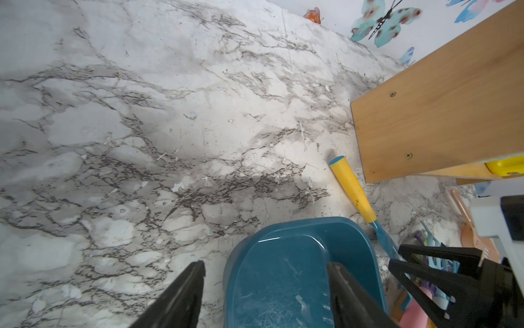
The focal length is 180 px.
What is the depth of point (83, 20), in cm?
19.1
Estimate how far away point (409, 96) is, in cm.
27.1
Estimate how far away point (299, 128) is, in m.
0.285
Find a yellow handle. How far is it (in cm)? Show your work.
Location: (339, 165)
Endpoints: (335, 158), (371, 222)
Apparent size = sqrt((371 - 335)^2 + (222 - 158)^2) = 73 px
Actual size: about 10.8 cm
Depth = focal length * actual size / apparent size = 180 * 10.8 / 73 = 26.6 cm
